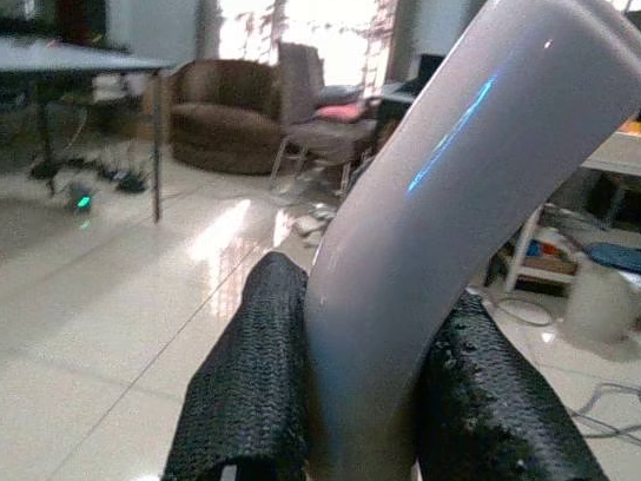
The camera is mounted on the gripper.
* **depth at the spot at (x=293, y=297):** 0.08 m
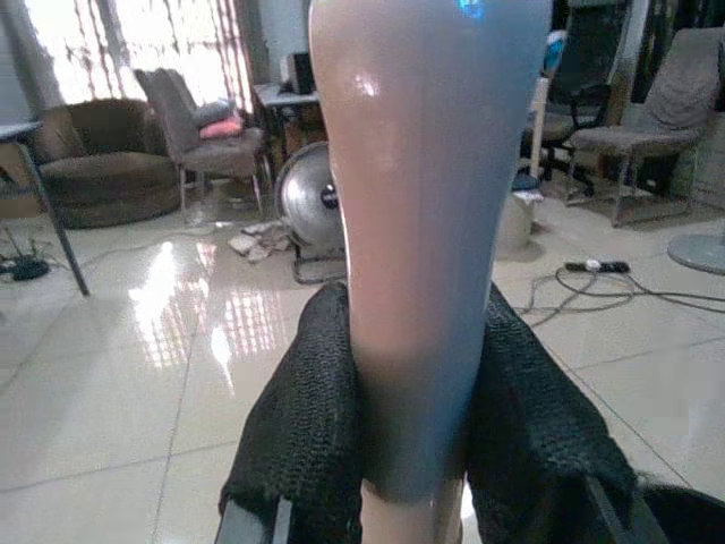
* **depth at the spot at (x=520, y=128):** 0.08 m
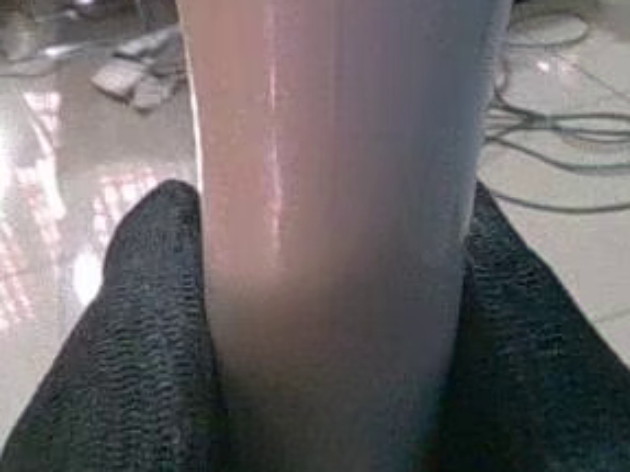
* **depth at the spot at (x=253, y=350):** 0.07 m
